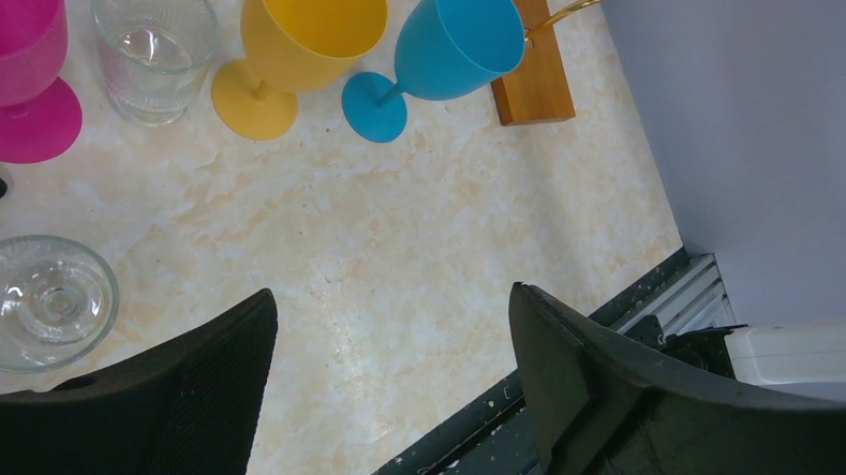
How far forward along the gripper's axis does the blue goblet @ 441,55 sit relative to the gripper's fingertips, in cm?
The blue goblet @ 441,55: 22.9 cm.
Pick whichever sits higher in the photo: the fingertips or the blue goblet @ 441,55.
In the photo, the blue goblet @ 441,55 appears higher than the fingertips.
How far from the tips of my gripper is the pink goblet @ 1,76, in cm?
My estimate: 20.3 cm.
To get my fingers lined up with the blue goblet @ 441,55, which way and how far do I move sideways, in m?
Roughly 0.030 m to the right for the blue goblet @ 441,55.
